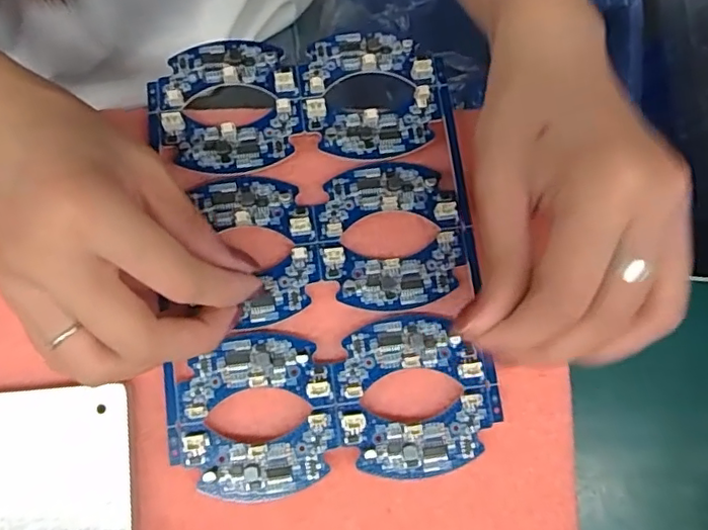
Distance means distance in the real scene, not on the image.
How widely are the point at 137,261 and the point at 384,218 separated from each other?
0.370 feet

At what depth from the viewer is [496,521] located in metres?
0.24

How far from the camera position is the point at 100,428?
9.16 inches

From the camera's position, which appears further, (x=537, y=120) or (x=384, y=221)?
(x=384, y=221)

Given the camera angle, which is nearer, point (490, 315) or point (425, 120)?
point (490, 315)

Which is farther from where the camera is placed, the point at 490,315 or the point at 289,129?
the point at 289,129

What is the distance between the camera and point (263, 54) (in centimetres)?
26.8

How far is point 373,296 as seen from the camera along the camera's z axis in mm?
248

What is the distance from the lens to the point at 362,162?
26.2cm

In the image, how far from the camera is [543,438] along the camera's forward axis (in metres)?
0.25

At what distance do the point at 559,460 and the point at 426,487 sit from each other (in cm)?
5.8

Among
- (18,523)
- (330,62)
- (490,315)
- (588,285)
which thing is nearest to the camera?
(588,285)

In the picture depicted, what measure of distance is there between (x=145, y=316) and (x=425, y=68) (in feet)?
0.55

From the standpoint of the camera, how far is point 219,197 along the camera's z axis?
25.3 centimetres

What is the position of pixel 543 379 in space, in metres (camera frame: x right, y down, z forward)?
(0.083, 0.051, 0.252)

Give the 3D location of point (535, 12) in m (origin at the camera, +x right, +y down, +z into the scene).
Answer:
(0.068, -0.095, 0.215)

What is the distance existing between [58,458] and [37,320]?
0.231 ft

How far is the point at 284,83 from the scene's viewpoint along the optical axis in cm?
26.3

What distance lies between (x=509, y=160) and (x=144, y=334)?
0.458ft

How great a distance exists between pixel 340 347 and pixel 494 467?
8.4 cm

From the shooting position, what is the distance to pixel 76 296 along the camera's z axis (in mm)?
190

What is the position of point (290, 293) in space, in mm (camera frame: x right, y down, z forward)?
(-28, 12, 247)

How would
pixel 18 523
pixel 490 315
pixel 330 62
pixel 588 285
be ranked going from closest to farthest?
pixel 588 285 → pixel 490 315 → pixel 18 523 → pixel 330 62
